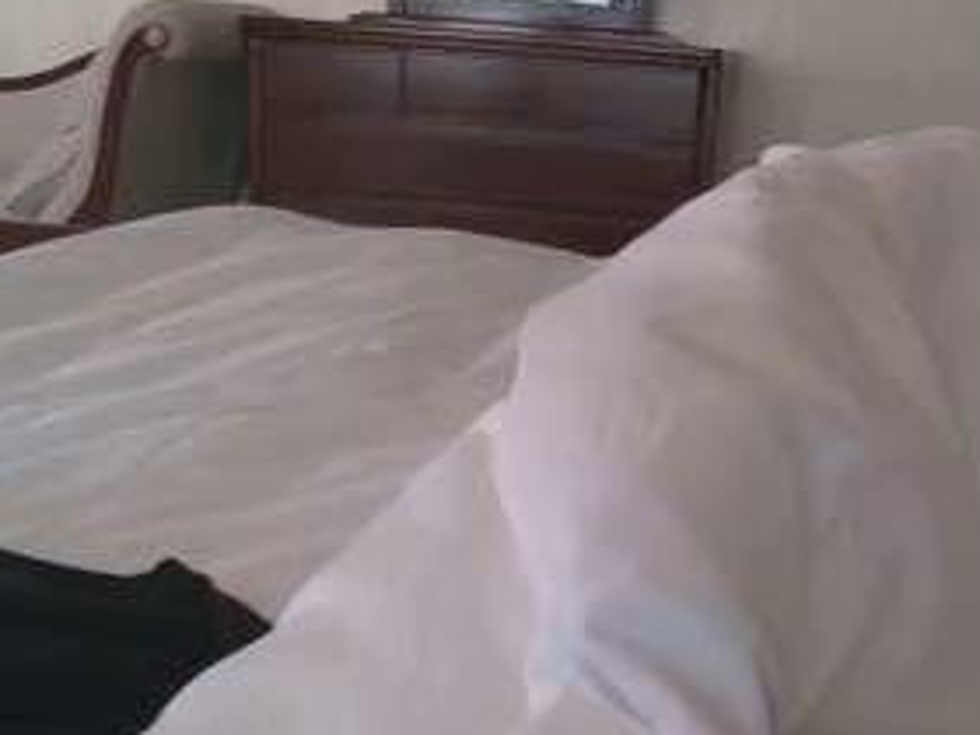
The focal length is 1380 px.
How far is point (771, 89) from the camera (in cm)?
356.2
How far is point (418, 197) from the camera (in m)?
3.266
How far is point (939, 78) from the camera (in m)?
3.510
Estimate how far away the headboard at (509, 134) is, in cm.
328.6
